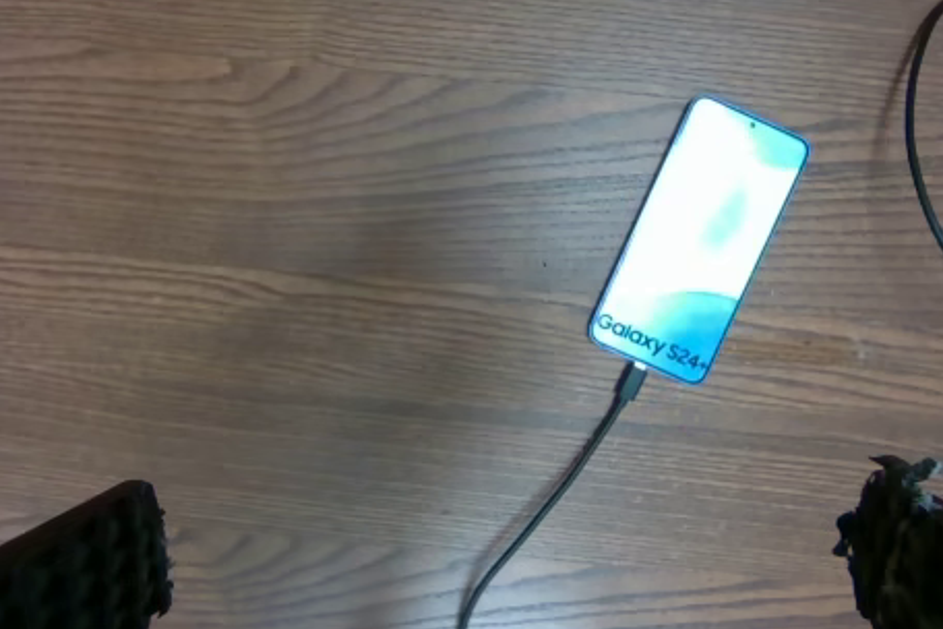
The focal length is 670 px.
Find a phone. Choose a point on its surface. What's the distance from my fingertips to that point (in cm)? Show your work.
Where the fingertips would meet: at (483, 519), depth ≈ 9.5 cm
Phone: at (724, 183), depth ≈ 39.0 cm
Forward = object depth - fingertip depth = 39.0 - 9.5 = 29.5 cm
Right of the fingertips ≈ 13.7 cm
Down from the fingertips ≈ -9.1 cm
Straight-line distance = sqrt(forward^2 + right^2 + down^2) = sqrt(29.5^2 + 13.7^2 + (-9.1)^2) = 33.8 cm
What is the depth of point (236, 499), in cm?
40.8
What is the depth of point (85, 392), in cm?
40.4
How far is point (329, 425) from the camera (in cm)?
40.6
